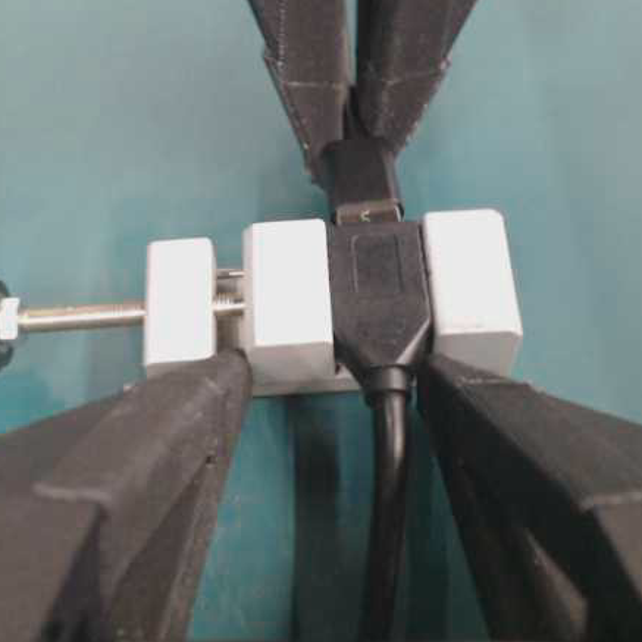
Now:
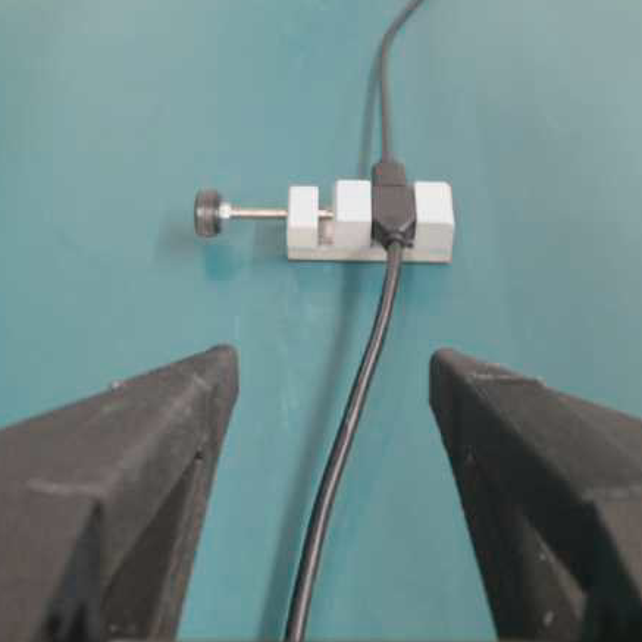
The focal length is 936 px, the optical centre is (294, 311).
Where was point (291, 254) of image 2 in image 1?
hidden
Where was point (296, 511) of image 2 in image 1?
out of view
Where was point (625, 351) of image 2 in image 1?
out of view
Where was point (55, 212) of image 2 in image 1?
out of view
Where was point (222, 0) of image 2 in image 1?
out of view
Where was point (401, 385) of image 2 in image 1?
out of view
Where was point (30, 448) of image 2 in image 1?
on the gripper
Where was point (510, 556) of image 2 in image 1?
on the gripper
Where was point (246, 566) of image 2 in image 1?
out of view
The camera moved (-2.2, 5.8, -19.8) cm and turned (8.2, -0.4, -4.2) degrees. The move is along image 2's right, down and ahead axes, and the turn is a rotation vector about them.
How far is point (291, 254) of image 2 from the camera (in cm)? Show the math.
Same point in image 1: hidden, so can't triangulate
Estimated depth ~ 35.3 cm
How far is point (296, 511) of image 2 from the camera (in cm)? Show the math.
Same point in image 1: out of view, so can't triangulate
Estimated depth ~ 28.6 cm
